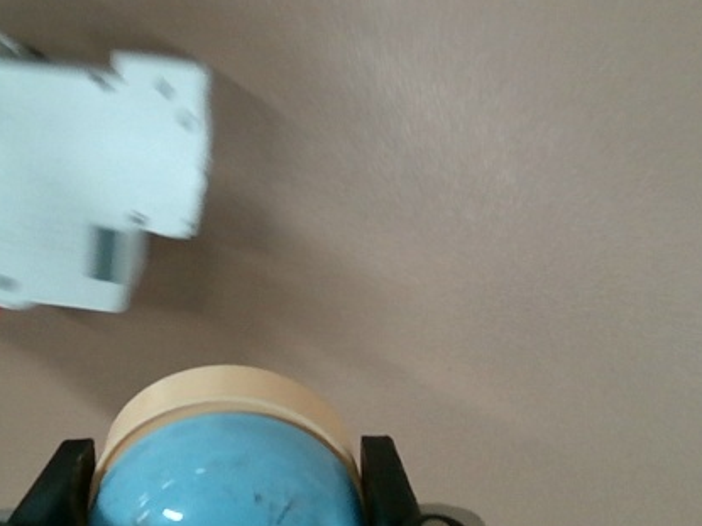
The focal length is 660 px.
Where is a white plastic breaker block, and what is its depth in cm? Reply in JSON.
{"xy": [46, 181], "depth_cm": 16.3}
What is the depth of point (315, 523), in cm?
12.4
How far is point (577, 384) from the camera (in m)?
0.222
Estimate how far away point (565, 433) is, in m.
0.227
